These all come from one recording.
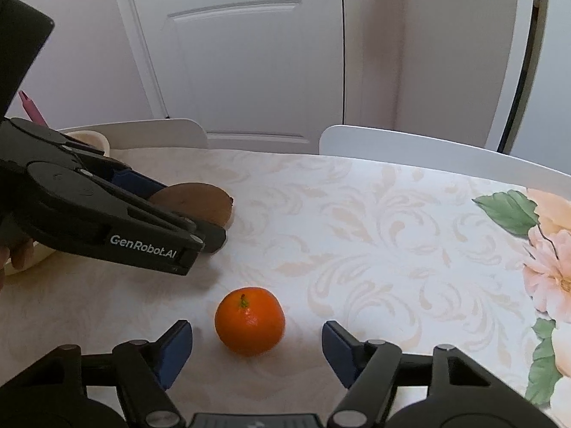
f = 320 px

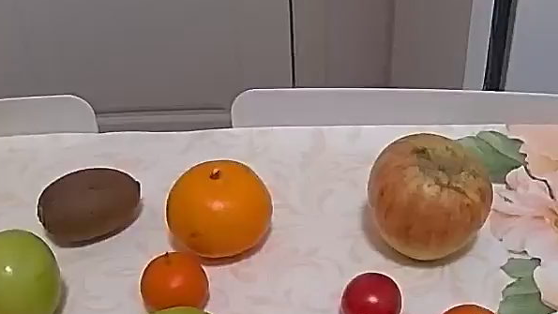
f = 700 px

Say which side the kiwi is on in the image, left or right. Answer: left
